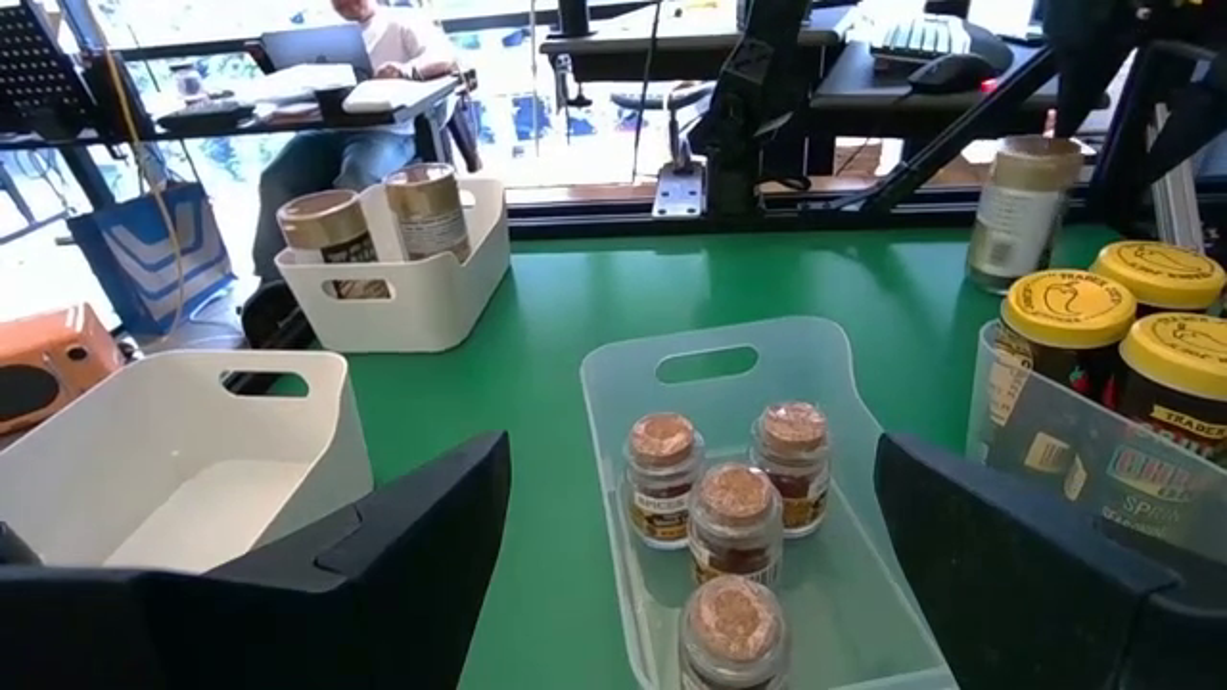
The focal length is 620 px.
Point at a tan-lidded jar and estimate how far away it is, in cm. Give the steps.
Location: (662, 441)
Opposite edges: (664, 413), (664, 549)
Size in pixels = 549 - 413 = 136 px
Physical size ≈ 6.7 cm
Distance = focal length × physical size / size in pixels = 620 × 6.7 / 136 = 30.5 cm
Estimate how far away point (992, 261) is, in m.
0.50
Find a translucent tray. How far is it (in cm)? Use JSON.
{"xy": [863, 641], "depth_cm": 26.8}
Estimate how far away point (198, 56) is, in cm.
289.4
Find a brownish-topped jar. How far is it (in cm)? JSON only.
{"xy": [790, 451], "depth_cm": 28.5}
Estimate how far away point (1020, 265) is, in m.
0.49
